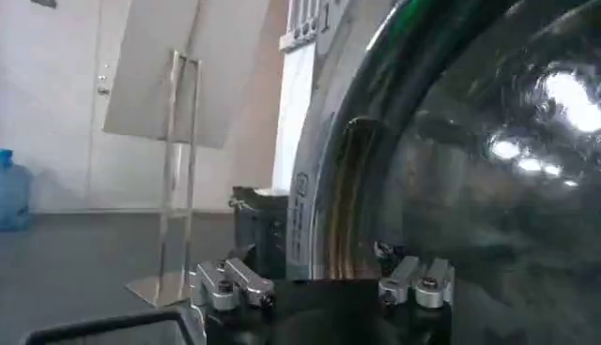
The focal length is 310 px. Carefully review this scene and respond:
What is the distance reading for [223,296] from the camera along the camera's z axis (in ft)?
0.431
